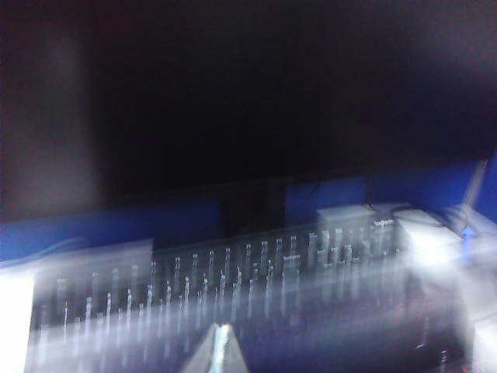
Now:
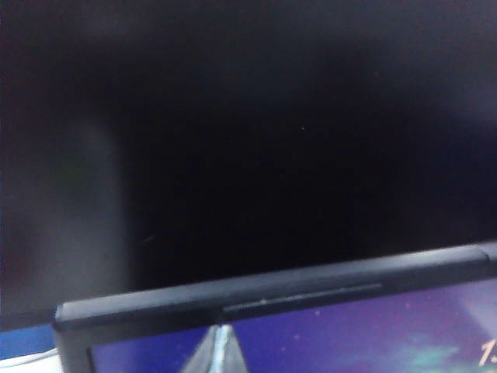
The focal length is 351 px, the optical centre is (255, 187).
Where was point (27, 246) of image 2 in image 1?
[6, 179]
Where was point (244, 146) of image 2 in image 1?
[187, 99]
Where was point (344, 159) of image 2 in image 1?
[276, 113]
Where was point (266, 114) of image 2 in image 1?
[205, 72]
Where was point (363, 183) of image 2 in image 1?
[293, 134]
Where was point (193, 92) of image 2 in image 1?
[139, 51]
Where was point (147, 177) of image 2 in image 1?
[104, 123]
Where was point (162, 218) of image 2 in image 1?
[119, 159]
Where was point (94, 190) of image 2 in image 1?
[59, 133]
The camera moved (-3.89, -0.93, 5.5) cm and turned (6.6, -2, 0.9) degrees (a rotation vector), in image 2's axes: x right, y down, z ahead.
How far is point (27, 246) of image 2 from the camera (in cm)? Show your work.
In image 1: (6, 179)
Lens distortion: small
With the camera's turn undone = (6, 179) rotated by (-6.6, 2, -0.9) degrees = (23, 223)
Disparity in y = 223 − 246 = -23 px
Pixels from centre = 223 − 187 = 36 px
Depth = (focal length × move down − pixels from centre × move ahead) / disparity = (351 × (-0.93) − 36 × 5.5) / (-23) = (-326.43 − 198) / (-23) = -524.43 / (-23) = 22.8 cm
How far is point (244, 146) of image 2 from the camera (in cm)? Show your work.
In image 1: (187, 99)
Lens distortion: small
With the camera's turn undone = (187, 99) rotated by (-6.6, 2, -0.9) degrees = (200, 142)
Disparity in x = 200 − 244 = -44 px
Pixels from centre = 200 − 255 = -55 px
Depth = (focal length × move right − pixels from centre × move ahead) / disparity = (351 × (-3.89) − (-55) × 5.5) / (-44) = (-1365.39 − (-302.5)) / (-44) = -1062.89 / (-44) = 24.2 cm
